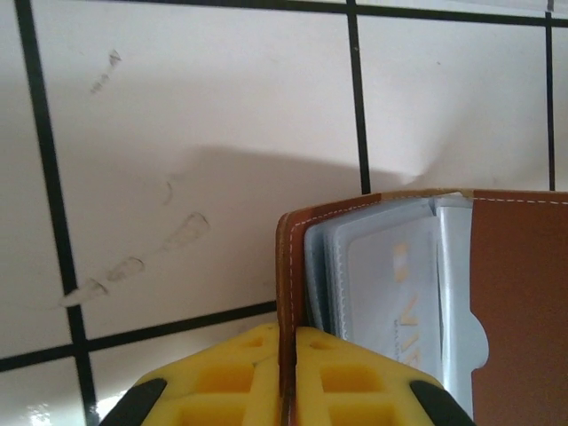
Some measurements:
Which is nearest the camera out of the credit cards at (390, 284) and point (458, 52)? Format: JSON
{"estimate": "credit cards at (390, 284)"}
Please compute the straight-line distance between the credit cards at (390, 284) and point (248, 147). (Unit: centimeters) Format: JSON
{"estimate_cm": 6.1}
What distance is point (102, 197) from the camera at? (Unit: centimeters) Format: JSON
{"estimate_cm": 10.1}
Point (48, 106) and point (181, 140): distance? (Unit: centimeters) Format: JSON
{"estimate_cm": 3.6}
What distance is there between point (458, 52) and point (415, 53)? (Unit: centimeters) Format: JSON
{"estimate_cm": 2.1}
Could you estimate how far point (248, 147) is from the camera? (Unit: centimeters) Format: JSON
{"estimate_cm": 11.4}
